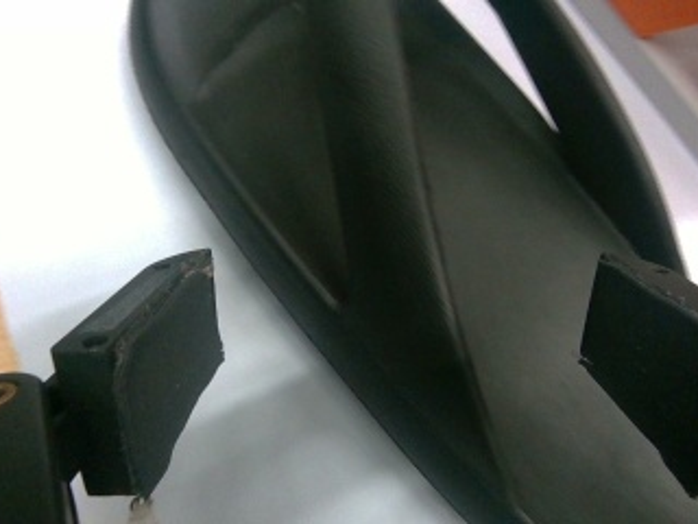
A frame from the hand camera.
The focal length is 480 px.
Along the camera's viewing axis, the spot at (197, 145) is fourteen centimetres out.
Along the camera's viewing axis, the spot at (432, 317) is eleven centimetres out.
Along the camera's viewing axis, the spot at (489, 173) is seventeen centimetres out.
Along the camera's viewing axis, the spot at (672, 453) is seven centimetres out.
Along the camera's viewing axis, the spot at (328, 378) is fourteen centimetres out.
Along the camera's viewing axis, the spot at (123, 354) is seven centimetres out.
